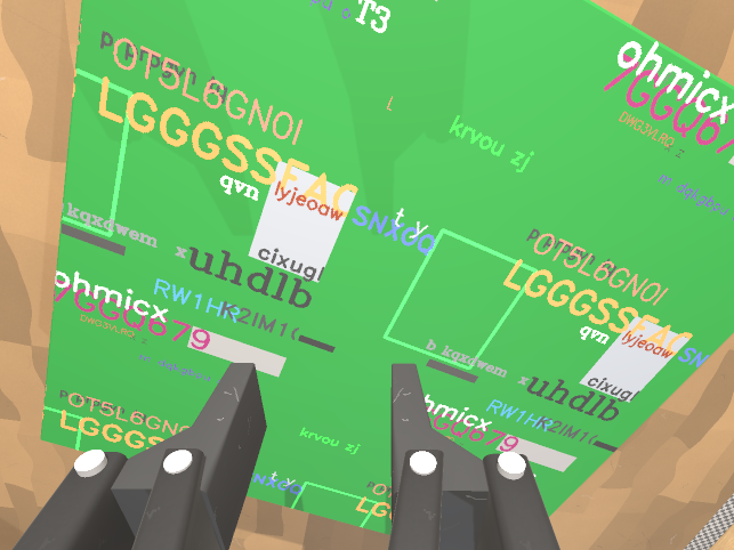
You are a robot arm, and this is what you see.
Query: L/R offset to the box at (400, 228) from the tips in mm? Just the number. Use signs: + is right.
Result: +19
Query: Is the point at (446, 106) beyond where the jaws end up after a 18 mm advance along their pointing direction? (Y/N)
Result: Y
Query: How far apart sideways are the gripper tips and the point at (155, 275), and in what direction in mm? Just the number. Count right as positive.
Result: -56
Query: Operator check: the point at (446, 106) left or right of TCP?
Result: right
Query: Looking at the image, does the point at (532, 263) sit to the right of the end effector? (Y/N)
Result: Y
